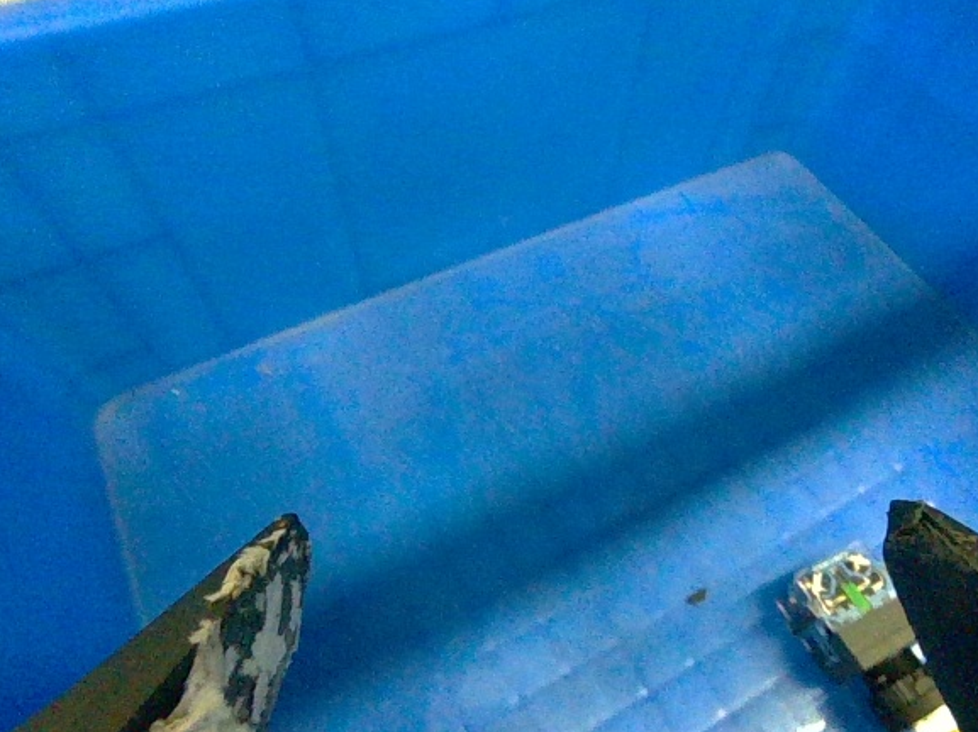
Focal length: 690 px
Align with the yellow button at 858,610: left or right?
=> right
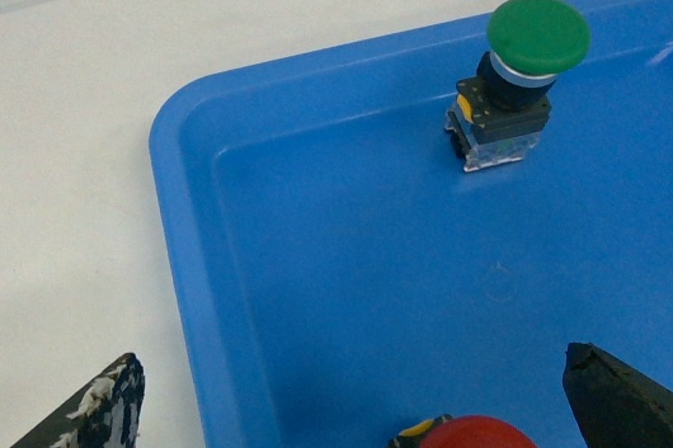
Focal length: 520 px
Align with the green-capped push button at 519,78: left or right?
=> right
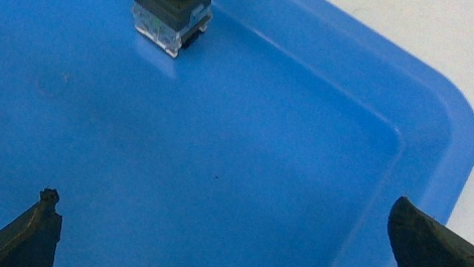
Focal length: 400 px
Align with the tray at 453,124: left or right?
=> right
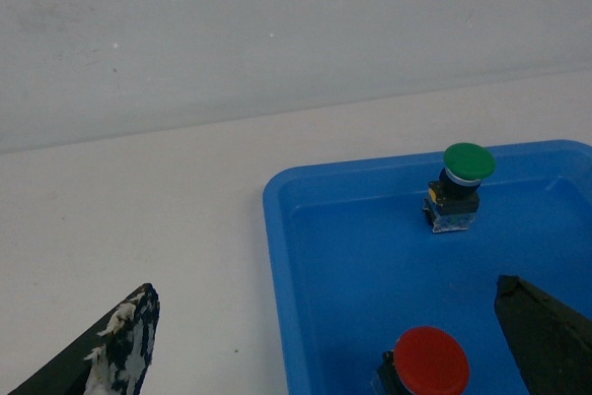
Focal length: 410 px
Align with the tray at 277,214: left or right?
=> left
